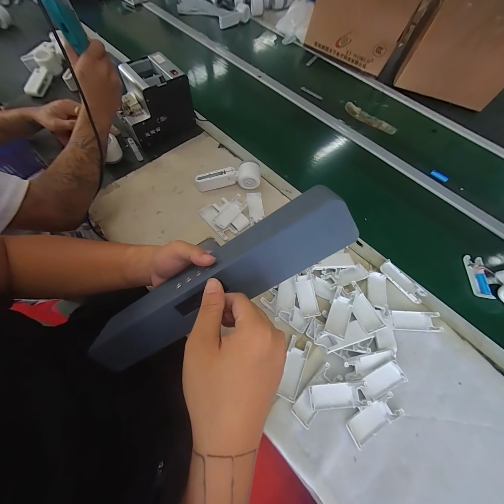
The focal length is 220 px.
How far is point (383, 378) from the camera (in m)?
0.388
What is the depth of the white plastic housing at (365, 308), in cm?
43.1
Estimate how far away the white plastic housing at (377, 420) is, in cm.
37.4
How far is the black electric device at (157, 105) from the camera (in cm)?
59.9
